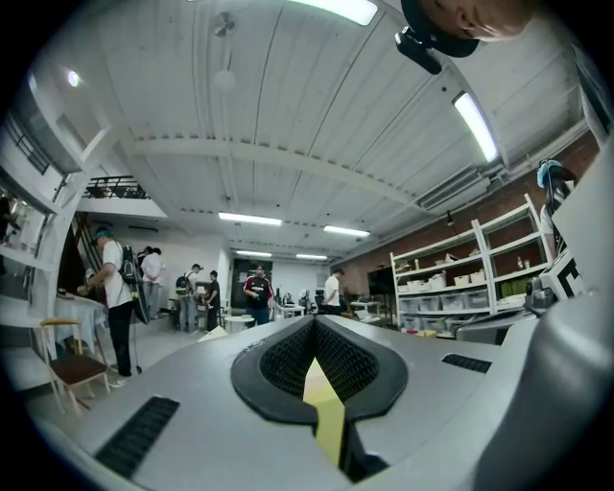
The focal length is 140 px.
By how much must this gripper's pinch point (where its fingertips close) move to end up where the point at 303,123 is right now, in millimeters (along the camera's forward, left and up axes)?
(1266, 93, 1448)

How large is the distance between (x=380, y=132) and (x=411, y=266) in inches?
111.15

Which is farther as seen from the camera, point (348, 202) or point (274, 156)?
point (348, 202)

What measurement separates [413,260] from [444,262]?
3.502 ft

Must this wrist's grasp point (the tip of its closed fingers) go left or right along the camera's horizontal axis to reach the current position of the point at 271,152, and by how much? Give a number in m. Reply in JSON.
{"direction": "left", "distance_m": 0.516}

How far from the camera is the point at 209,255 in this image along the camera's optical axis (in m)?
3.841

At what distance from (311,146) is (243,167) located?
1.077m

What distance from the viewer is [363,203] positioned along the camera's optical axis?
9.584 feet

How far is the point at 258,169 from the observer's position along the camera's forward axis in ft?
6.603

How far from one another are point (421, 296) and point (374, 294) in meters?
1.704

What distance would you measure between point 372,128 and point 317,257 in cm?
477.8

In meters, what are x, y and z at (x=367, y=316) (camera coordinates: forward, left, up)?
(2.213, -0.962, -1.231)

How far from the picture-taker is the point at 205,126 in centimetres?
122.2

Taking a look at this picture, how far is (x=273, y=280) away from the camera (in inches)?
210.20

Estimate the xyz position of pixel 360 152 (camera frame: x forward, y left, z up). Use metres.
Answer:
(1.762, -0.683, 1.275)

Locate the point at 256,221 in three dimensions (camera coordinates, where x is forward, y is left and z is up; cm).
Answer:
(270.2, 105.8, 45.7)

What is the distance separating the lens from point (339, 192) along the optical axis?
258.9cm

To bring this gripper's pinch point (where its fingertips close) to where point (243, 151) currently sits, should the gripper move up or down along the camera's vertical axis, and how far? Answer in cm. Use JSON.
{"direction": "up", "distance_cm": 123.9}

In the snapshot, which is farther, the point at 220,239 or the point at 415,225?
the point at 220,239

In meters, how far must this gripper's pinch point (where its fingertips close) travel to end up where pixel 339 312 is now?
3.208

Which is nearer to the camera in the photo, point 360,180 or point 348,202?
point 360,180

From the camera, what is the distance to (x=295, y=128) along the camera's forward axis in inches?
56.43

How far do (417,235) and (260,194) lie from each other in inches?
153.74

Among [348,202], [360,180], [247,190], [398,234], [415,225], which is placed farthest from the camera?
[398,234]

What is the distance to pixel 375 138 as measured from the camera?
152.4 cm

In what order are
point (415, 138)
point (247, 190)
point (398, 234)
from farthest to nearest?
point (398, 234)
point (247, 190)
point (415, 138)

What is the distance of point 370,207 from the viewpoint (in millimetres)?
3048
